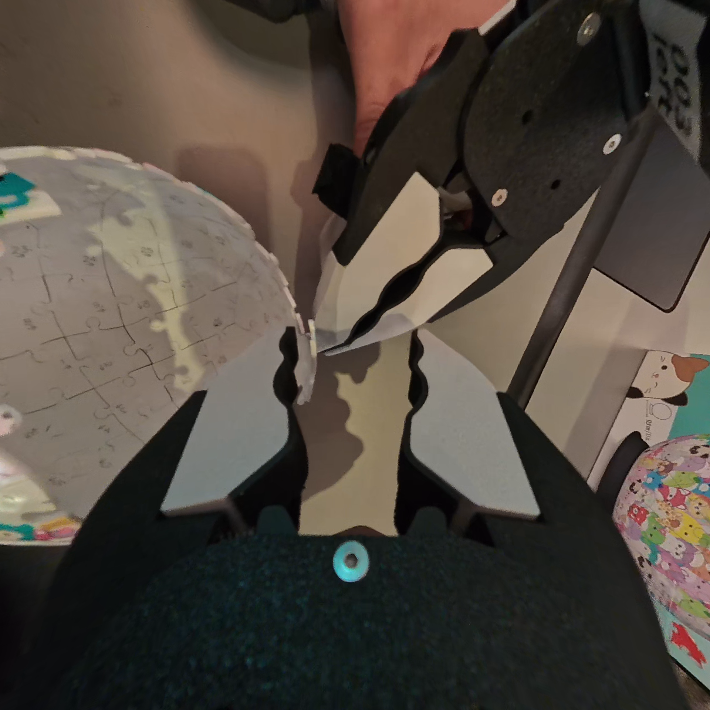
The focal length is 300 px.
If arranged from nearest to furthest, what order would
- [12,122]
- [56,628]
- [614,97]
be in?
[56,628]
[614,97]
[12,122]

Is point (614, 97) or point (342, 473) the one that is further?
point (342, 473)

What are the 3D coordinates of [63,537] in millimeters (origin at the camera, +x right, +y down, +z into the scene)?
(-75, 47, 76)

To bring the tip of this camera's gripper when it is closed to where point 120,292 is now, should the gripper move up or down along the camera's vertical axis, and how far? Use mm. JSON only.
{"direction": "up", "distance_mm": 22}

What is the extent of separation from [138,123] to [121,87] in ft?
0.060

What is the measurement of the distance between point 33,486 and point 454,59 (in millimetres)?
152

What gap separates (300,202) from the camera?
18.7cm

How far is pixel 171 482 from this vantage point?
64mm

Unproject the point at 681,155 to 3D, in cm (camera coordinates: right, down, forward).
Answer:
(26.0, -15.9, 23.7)

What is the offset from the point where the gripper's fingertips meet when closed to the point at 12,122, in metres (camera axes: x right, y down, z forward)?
(-0.176, -0.110, 0.011)

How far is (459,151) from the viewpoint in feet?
0.316

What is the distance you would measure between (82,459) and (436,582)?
0.467 ft

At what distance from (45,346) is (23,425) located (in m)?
0.035

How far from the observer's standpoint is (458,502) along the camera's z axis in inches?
2.47

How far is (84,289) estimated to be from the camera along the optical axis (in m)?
0.138

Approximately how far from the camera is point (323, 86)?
0.594ft

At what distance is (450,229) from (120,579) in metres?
0.151

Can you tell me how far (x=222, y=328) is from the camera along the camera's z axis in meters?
0.180

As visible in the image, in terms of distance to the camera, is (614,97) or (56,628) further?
(614,97)

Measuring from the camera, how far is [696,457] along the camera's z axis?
0.662 feet

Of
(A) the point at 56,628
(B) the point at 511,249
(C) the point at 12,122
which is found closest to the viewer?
(A) the point at 56,628

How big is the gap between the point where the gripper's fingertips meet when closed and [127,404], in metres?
0.123

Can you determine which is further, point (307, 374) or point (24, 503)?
point (307, 374)

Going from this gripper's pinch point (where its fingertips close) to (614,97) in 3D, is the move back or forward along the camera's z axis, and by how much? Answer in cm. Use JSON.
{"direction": "back", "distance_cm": 4.8}

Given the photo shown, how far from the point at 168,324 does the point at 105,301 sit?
0.101 ft

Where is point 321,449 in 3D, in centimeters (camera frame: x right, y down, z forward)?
(-2.3, 6.7, 20.9)

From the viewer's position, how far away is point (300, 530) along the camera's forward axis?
0.212 m
